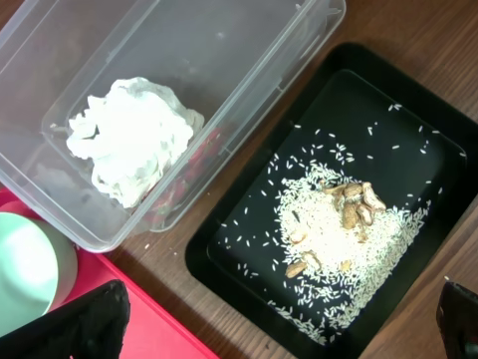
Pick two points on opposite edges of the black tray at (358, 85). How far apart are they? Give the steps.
True span ≈ 27.2 cm
Edges: (255, 324), (429, 91)
Span in pixels = √((429 - 255)² + (324 - 91)²) = 291 px
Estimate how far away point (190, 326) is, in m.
0.336
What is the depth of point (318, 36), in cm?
32.9
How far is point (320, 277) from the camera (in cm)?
32.8
